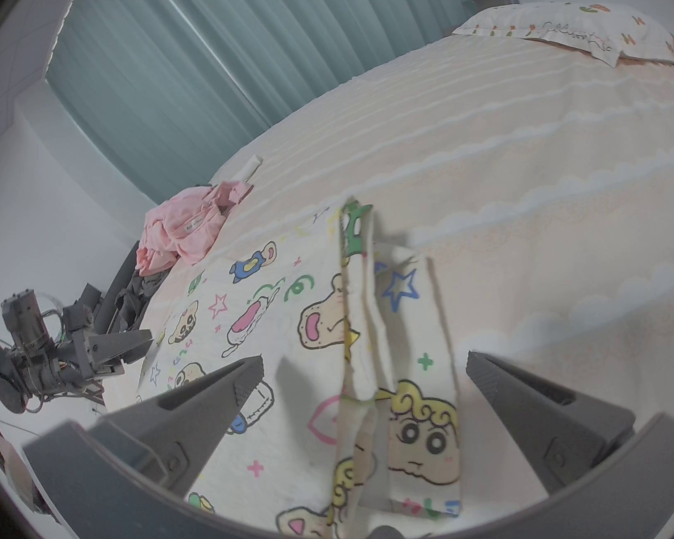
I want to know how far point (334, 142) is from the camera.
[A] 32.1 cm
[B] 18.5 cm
A
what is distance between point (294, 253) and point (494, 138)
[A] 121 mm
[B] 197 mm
B
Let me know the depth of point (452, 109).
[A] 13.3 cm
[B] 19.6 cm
B
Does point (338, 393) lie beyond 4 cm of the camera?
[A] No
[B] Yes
B
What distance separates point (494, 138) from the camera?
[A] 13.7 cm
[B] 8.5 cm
A
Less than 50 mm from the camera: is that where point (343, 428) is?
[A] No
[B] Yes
A
